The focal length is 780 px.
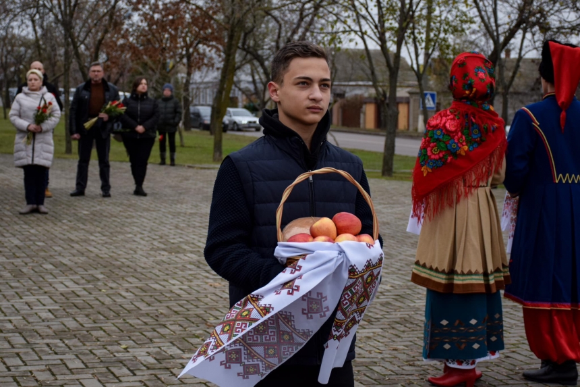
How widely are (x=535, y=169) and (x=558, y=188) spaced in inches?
7.4

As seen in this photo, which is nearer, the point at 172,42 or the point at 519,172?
the point at 519,172

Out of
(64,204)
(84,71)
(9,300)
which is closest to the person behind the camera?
(9,300)

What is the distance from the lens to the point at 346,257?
8.24ft

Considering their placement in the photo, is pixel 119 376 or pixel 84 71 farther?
pixel 84 71

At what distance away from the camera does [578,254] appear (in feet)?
16.7

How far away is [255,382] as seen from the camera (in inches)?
104

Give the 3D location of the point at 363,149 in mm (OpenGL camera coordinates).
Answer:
(3251, 1930, -34344)

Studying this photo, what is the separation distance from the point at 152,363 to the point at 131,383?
1.36ft

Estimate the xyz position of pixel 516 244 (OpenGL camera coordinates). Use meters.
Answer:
(1.53, -0.35, -5.26)

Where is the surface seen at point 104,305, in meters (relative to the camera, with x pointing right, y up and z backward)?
(-1.56, -0.94, -6.54)

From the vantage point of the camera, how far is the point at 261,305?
101 inches

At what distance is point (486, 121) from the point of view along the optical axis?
4891mm

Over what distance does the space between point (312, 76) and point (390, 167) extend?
18.2 meters

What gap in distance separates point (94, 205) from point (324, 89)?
1043 cm

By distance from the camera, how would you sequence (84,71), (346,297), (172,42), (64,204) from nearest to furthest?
(346,297), (64,204), (84,71), (172,42)

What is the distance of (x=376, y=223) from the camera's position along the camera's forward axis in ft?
9.10

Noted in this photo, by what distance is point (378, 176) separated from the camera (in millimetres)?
20609

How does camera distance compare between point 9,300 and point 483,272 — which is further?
point 9,300

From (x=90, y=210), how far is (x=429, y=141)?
8.20m

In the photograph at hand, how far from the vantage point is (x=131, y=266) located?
8.20 metres

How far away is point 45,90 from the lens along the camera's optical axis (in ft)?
37.1

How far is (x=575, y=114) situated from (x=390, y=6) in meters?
15.3
